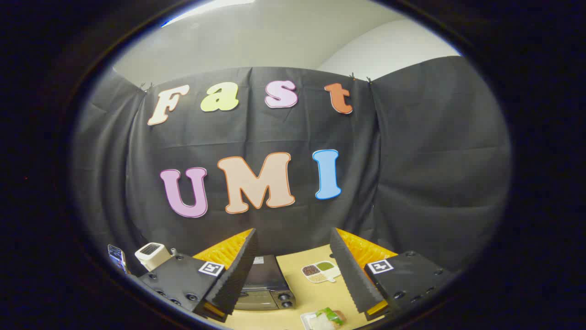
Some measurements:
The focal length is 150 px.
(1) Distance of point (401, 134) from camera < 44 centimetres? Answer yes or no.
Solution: no
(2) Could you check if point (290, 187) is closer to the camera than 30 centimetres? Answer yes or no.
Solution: no
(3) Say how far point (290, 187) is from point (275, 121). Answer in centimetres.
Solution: 41.4
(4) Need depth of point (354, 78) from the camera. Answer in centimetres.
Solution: 97.5
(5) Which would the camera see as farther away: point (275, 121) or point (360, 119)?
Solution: point (360, 119)
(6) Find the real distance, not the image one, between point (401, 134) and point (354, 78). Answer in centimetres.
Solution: 69.7
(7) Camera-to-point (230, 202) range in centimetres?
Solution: 67.3
